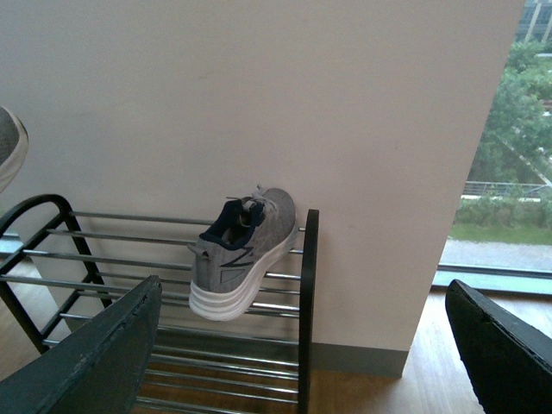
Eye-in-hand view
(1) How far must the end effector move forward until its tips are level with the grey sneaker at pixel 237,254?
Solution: 11.0 inches.
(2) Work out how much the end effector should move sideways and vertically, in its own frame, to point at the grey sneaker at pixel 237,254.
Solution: 2.3 inches to the left and 7.8 inches down.
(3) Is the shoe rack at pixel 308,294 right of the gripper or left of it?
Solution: Right.
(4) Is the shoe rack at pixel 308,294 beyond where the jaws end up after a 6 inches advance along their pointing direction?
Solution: Yes.
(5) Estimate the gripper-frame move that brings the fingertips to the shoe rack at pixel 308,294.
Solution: 1.3 inches to the right, 9.6 inches down and 9.9 inches forward.
